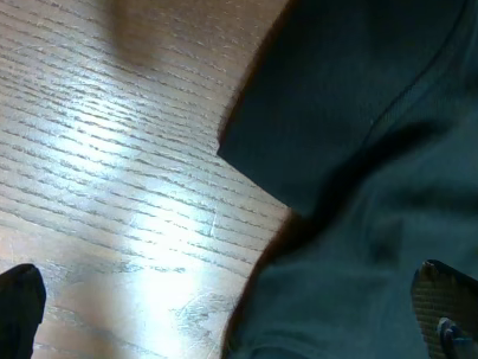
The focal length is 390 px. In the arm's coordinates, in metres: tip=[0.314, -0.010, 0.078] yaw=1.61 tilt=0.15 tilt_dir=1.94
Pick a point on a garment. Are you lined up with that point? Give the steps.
Garment: pixel (417, 129)
Going straight down, the gripper lands at: (200, 141)
Gap right in the image ≈ 0.106 m
Gap up in the image ≈ 0.003 m
Image right, in the arm's axes = (cos(yaw), sin(yaw)) = (cos(1.61), sin(1.61)) = (-0.039, 0.999)
Image up, in the arm's axes = (-sin(yaw), cos(yaw)) = (-0.999, -0.039)
Move = gap right × image right + gap up × image up = 0.106 × (-0.039, 0.999) + 0.003 × (-0.999, -0.039) = (-0.007, 0.106) m
Target = tip + move = (0.314, -0.010) + (-0.007, 0.106) = (0.307, 0.096) m
Length of the move = √((-0.007)² + 0.106²) = 0.106 m
Lined up (within 0.02 m)? 0.106 ≥ 0.02, so no
